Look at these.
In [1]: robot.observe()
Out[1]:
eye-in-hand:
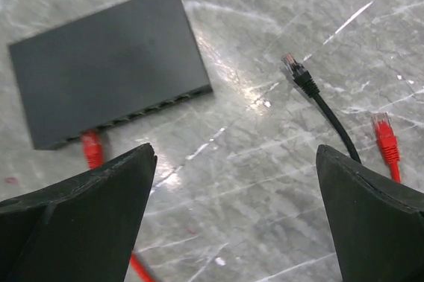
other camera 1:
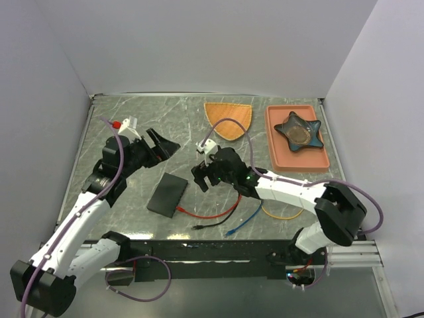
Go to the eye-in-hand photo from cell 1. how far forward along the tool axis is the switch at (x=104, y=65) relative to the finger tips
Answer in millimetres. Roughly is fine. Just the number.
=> 112
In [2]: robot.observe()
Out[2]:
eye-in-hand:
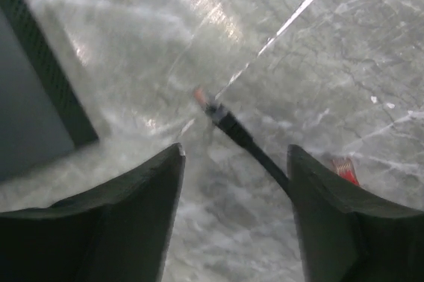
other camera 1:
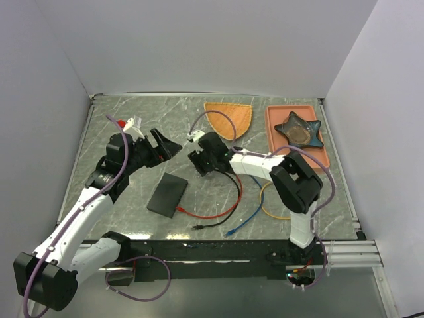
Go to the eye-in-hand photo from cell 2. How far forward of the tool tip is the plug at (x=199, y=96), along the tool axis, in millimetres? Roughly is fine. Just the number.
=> 40
